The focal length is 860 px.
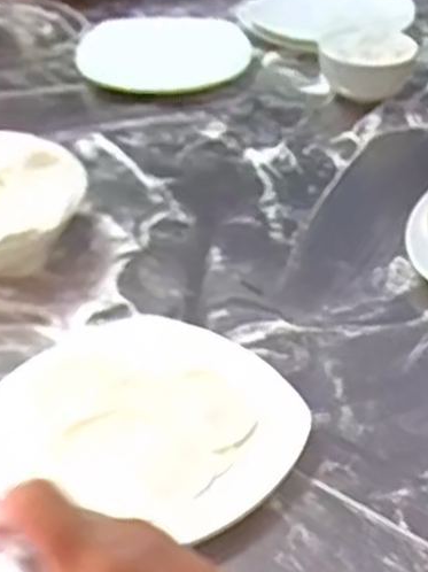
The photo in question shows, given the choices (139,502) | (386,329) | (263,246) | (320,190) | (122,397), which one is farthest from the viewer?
(320,190)

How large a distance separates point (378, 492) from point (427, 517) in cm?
3.3

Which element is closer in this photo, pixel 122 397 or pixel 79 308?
pixel 122 397

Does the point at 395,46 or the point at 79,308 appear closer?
the point at 79,308

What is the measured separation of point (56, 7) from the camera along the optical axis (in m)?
1.096

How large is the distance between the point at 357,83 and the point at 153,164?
0.772 feet

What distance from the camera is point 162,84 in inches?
38.18

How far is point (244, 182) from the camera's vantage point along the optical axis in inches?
30.91

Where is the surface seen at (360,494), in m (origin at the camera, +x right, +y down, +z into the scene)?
(0.086, 0.122, 0.488)

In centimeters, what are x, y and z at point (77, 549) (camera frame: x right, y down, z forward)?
(-5.1, 9.7, 31.2)

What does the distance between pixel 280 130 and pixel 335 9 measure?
0.233 meters

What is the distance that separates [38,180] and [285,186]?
21.7 centimetres

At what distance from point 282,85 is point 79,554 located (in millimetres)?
715

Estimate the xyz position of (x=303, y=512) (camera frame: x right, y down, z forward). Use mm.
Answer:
(51, 129, 476)

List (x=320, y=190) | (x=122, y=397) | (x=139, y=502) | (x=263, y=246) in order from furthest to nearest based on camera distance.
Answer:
(x=320, y=190), (x=263, y=246), (x=122, y=397), (x=139, y=502)

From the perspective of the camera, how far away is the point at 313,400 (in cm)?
55.6

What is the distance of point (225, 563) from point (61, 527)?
165 mm

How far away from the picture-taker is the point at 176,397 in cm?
53.8

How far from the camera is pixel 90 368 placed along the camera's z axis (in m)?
0.553

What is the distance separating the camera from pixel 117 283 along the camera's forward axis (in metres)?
0.658

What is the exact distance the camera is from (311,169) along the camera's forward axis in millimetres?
793

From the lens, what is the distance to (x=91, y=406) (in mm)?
526
